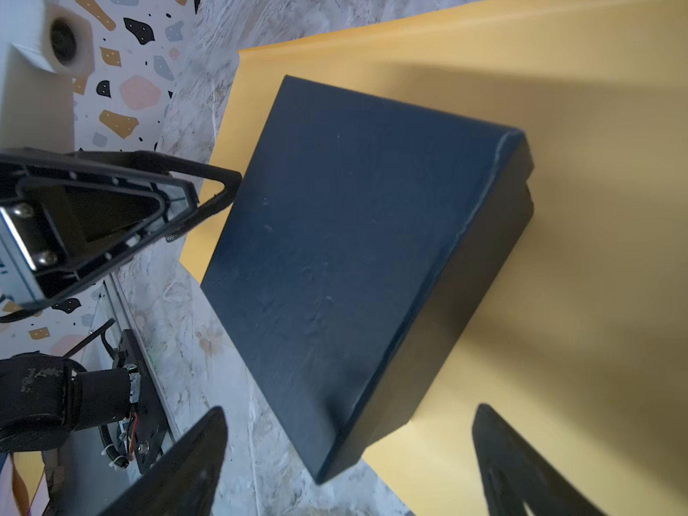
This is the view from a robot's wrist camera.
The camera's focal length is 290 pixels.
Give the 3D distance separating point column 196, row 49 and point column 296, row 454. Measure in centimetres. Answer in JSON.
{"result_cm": 55.2}

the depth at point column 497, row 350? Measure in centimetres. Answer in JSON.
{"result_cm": 14.2}

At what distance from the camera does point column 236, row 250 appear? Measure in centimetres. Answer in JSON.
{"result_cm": 16.5}

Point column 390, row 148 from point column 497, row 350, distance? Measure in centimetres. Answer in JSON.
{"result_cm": 10.5}

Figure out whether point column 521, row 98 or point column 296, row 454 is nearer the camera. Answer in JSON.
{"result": "point column 521, row 98"}

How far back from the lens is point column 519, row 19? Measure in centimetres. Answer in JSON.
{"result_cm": 15.7}

